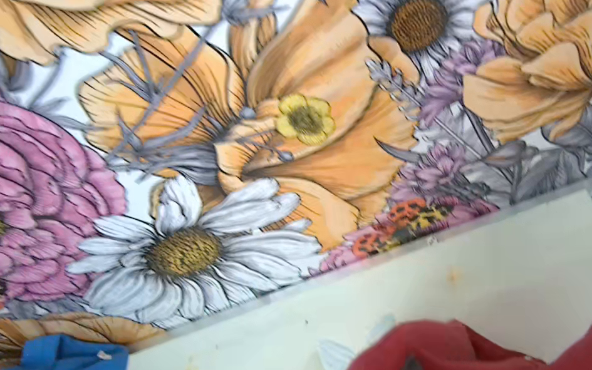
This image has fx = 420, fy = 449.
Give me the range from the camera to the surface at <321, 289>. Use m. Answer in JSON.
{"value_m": 0.607}

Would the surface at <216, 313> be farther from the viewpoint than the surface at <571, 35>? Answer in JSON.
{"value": true}

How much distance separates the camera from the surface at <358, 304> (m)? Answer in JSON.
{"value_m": 0.566}

